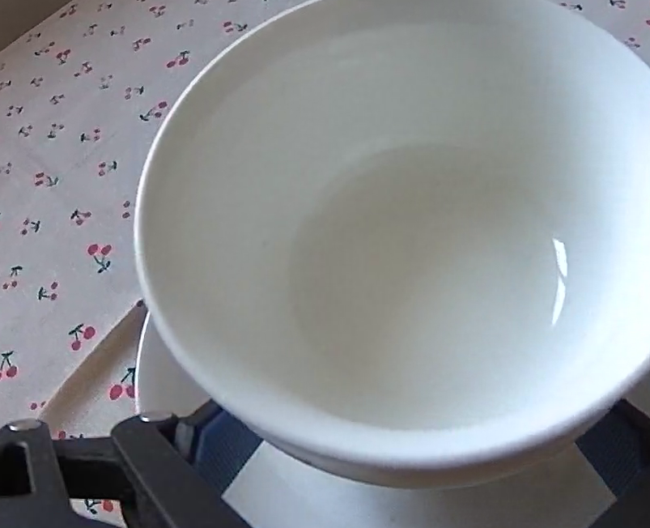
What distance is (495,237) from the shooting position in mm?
140

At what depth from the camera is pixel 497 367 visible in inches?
5.00

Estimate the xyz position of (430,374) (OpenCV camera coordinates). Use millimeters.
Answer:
(23, 25, 131)

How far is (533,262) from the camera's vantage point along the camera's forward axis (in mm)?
135

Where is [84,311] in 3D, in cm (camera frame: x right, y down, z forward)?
(-10.8, 2.1, 25.5)

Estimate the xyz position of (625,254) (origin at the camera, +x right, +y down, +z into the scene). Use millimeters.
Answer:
(62, -2, 114)

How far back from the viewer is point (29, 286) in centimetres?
27.0

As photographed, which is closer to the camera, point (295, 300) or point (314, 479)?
point (295, 300)

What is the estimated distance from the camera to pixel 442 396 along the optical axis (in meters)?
0.13

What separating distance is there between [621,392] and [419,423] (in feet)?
0.18

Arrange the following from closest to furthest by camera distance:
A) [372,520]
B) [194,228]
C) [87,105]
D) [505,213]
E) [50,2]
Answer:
[194,228] → [505,213] → [372,520] → [87,105] → [50,2]

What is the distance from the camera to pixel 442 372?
130 mm

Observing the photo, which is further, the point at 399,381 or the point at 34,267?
the point at 34,267

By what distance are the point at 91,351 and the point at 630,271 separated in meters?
0.21

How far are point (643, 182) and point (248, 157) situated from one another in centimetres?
8.6

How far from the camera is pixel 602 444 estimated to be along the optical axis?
11.0cm

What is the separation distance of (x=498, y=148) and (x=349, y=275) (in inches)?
1.88

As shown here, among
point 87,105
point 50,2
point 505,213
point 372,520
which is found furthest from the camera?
point 50,2

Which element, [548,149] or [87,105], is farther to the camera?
[87,105]

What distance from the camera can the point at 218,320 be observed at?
114 millimetres

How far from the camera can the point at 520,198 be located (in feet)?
0.46

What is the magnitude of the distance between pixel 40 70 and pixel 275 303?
34.3 cm

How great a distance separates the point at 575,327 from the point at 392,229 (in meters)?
0.05
